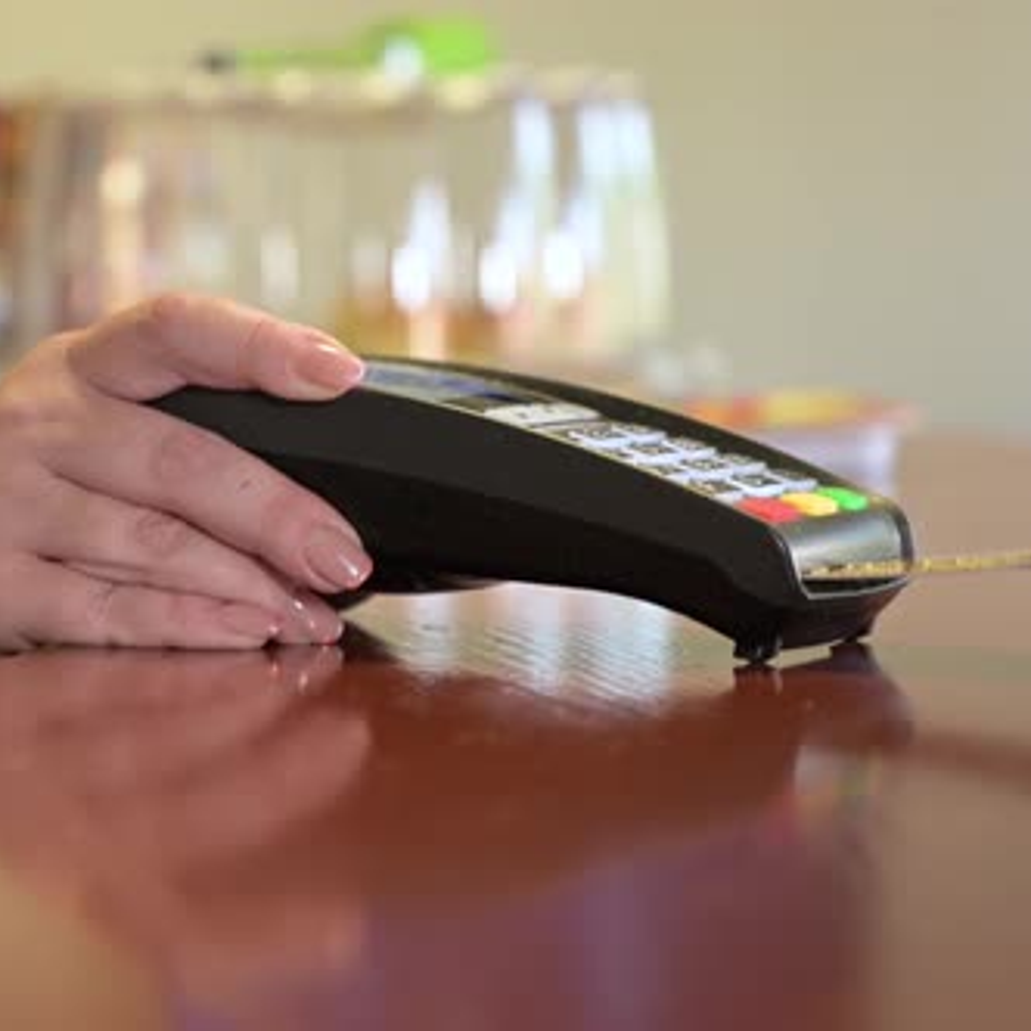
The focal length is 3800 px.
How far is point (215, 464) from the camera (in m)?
0.79
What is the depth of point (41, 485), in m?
0.81
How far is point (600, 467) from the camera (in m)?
0.76
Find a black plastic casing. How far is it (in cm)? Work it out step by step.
Location: (563, 510)
Edges: (153, 405), (899, 591)
Size in the image = sqrt((899 - 153)**2 + (591 - 405)**2) = 769 px
Real size ~ 15.5 cm
Depth = focal length * real size / size in the image = 3800 * 15.5 / 769 = 76.6 cm
